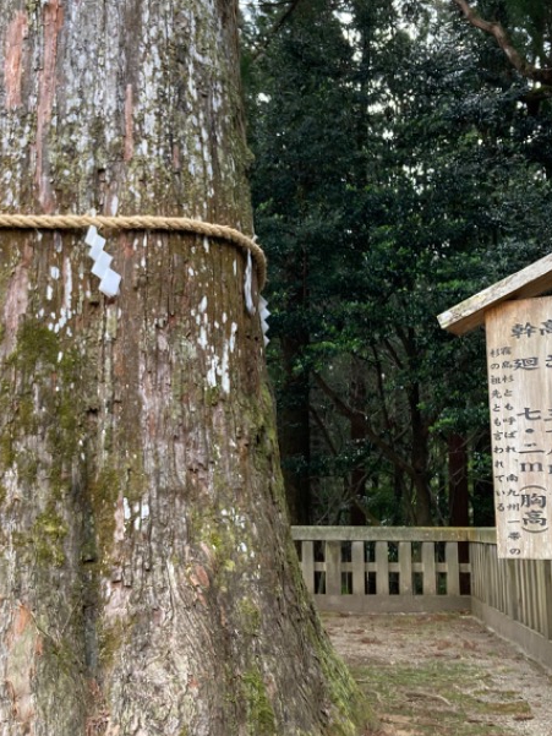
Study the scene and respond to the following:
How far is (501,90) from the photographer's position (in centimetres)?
1153

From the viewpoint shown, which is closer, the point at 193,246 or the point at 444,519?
the point at 193,246

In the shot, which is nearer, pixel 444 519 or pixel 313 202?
pixel 313 202

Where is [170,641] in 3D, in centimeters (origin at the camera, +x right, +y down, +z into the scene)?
(-30, 77, 285)

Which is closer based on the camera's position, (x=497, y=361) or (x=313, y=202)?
(x=497, y=361)

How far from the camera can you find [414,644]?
686cm

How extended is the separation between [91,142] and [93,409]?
34.7 inches

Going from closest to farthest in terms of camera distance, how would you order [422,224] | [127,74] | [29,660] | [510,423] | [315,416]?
1. [510,423]
2. [29,660]
3. [127,74]
4. [422,224]
5. [315,416]

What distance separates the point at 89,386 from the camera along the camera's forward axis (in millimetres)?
3049

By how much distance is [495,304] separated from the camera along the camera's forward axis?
7.79 feet

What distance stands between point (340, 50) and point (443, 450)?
5.77 metres

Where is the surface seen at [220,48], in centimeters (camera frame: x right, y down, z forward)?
(-20, -118, 358)

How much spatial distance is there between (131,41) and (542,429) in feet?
6.45

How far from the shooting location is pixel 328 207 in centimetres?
1167

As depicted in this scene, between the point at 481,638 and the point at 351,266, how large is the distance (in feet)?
17.0

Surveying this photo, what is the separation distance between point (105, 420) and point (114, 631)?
0.62 m

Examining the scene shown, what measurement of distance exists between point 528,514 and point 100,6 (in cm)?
220

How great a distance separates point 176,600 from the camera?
2915 millimetres

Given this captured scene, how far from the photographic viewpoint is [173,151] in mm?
3305

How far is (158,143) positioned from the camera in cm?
328

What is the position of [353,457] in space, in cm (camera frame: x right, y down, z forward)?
(94, 109, 1236)

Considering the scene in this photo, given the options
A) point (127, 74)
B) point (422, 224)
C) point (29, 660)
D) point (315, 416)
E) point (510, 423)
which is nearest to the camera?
point (510, 423)

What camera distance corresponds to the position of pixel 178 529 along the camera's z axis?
301 centimetres
